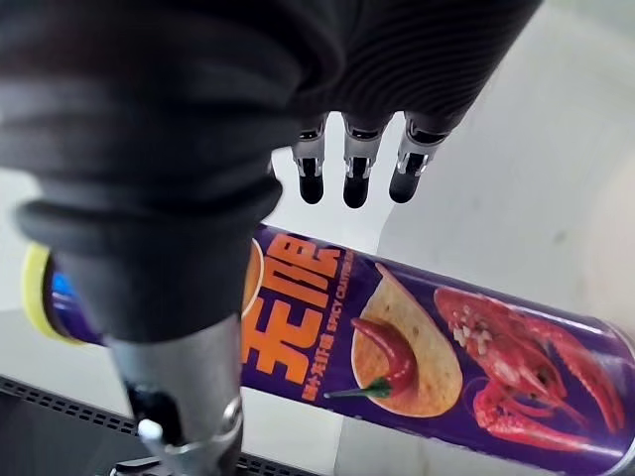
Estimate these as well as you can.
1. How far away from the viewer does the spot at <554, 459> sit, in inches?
The spot at <554, 459> sits about 3.7 in away.
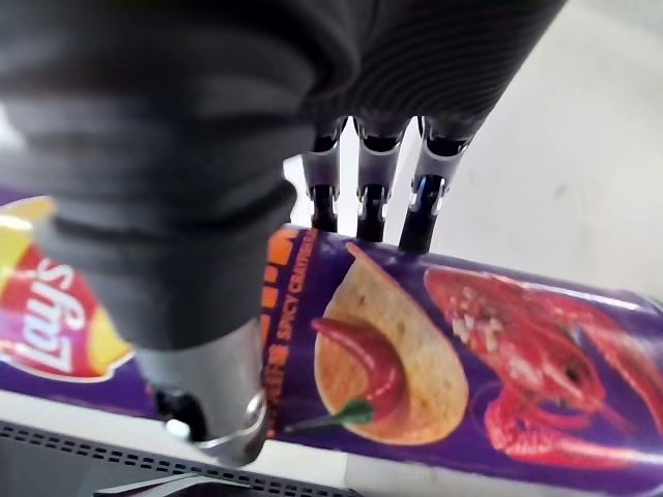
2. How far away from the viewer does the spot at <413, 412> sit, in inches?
The spot at <413, 412> sits about 3.5 in away.
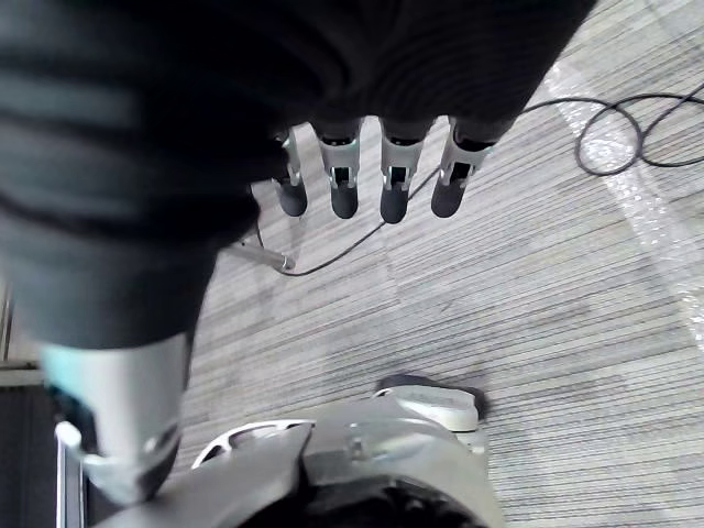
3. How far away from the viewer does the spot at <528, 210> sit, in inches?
The spot at <528, 210> sits about 22.7 in away.
